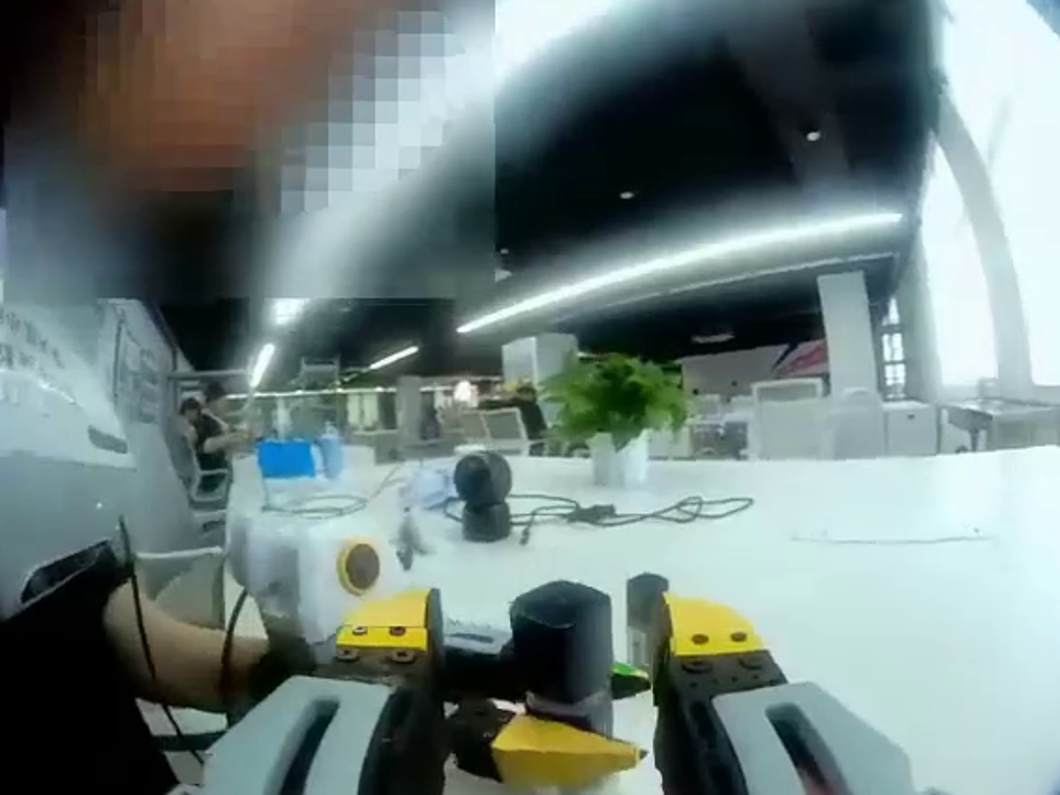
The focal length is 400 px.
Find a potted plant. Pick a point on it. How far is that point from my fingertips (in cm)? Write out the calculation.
Where the fingertips would meet: at (596, 569), depth ≈ 12.8 cm
Potted plant: at (614, 398), depth ≈ 88.5 cm
Forward = object depth - fingertip depth = 88.5 - 12.8 = 75.7 cm
Right of the fingertips ≈ 10.2 cm
Down from the fingertips ≈ -7.6 cm
Straight-line distance = √(forward² + right² + down²) = √(75.7² + 10.2² + (-7.6)²) = 76.8 cm
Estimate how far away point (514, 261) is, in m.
3.980
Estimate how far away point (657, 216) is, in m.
3.202
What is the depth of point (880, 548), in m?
0.347
